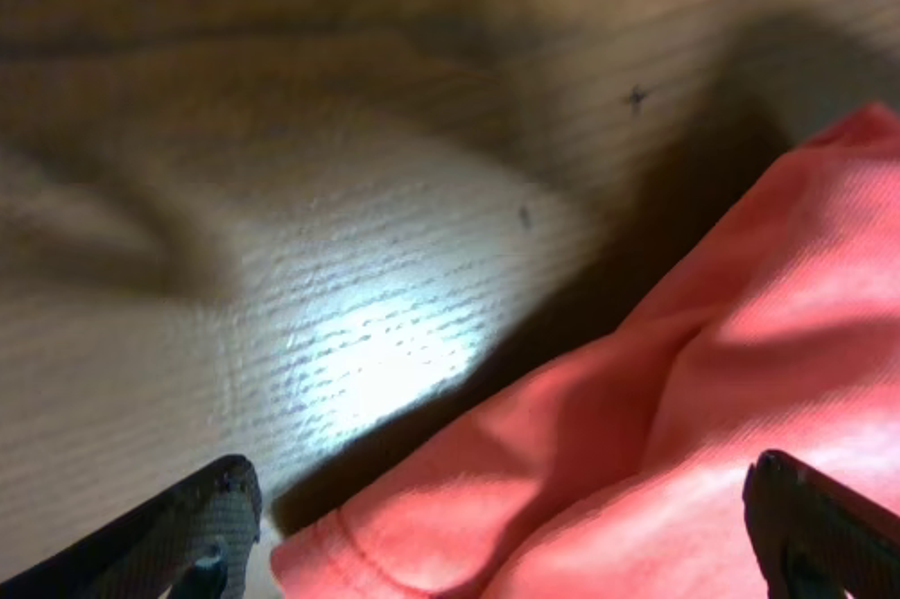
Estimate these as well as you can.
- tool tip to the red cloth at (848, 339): 9 centimetres
